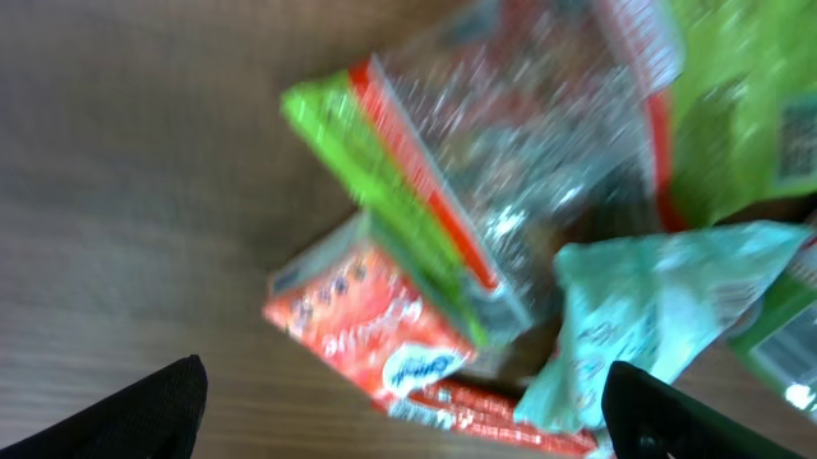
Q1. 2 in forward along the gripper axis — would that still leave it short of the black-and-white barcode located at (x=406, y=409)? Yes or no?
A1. Yes

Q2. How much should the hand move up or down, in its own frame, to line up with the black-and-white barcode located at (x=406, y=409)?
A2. Down: 3.9 in

